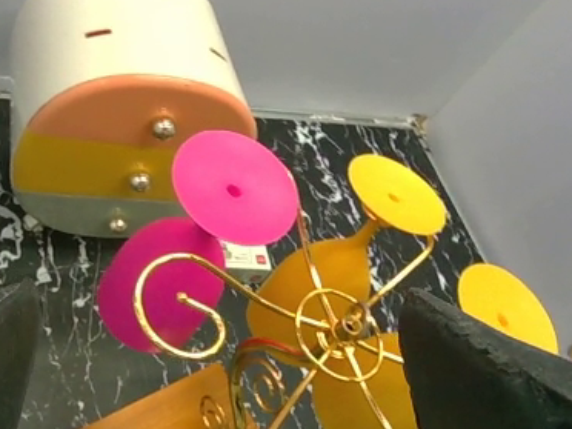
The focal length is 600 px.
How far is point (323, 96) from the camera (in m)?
0.972
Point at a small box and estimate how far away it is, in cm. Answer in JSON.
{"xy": [246, 263], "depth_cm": 70.7}
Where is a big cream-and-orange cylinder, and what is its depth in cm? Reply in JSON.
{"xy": [123, 71], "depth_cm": 49.0}
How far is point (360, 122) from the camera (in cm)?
102.3
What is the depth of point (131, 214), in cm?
63.7
